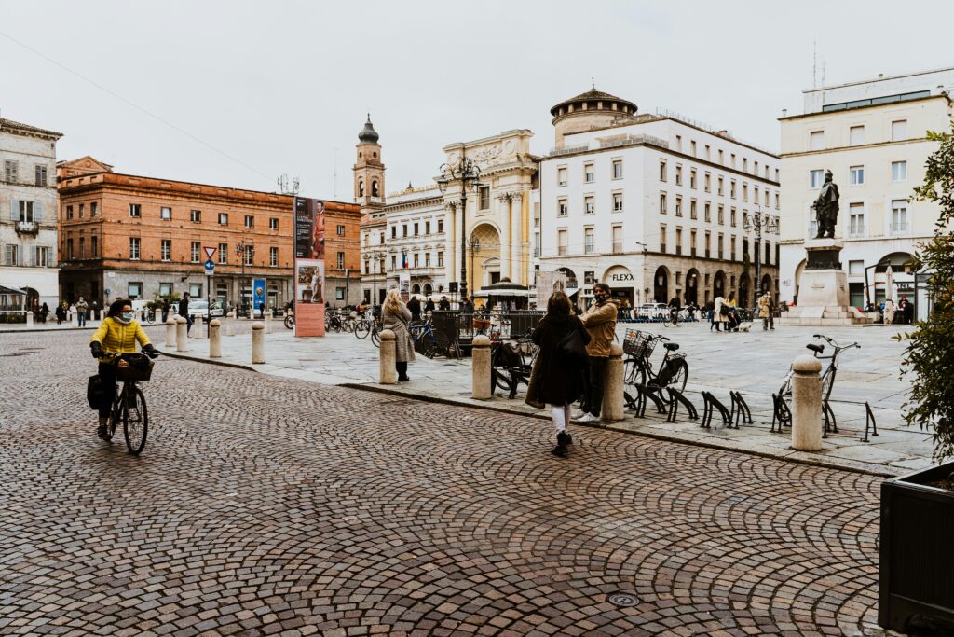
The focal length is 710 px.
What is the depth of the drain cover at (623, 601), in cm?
377.7
